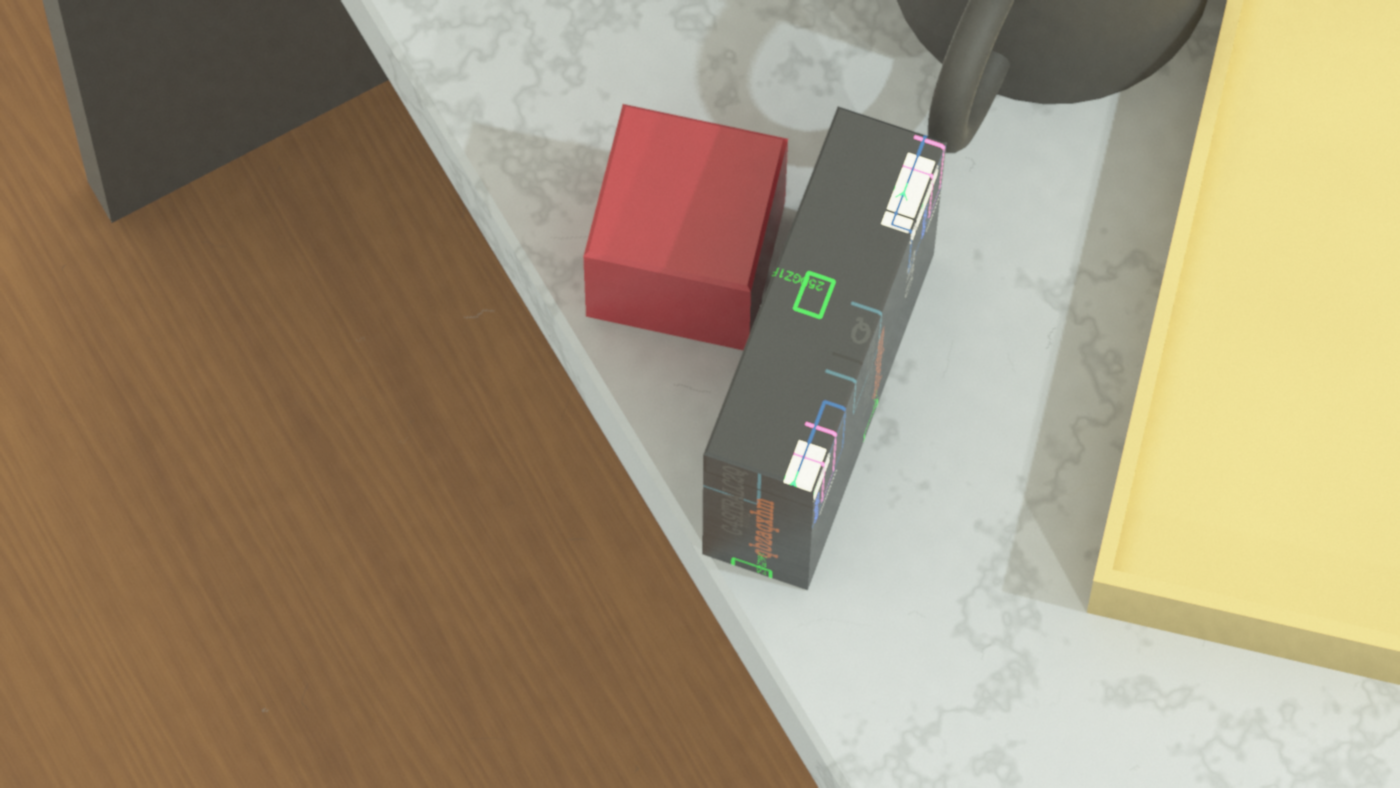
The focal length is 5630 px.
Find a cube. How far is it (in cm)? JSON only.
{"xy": [685, 227], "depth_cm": 139.0}
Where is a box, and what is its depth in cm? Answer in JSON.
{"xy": [821, 348], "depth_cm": 134.6}
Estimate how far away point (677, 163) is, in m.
1.396
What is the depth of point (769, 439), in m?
1.337
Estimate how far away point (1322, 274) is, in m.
1.429
